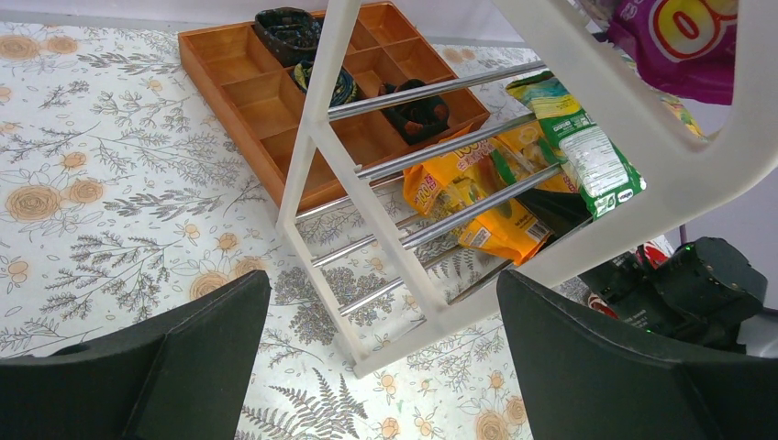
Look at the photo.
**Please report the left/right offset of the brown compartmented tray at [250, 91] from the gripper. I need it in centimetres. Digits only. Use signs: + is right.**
-17.2

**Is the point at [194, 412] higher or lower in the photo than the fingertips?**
lower

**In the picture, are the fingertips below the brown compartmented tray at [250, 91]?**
yes

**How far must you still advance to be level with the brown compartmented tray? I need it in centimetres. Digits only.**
35.6

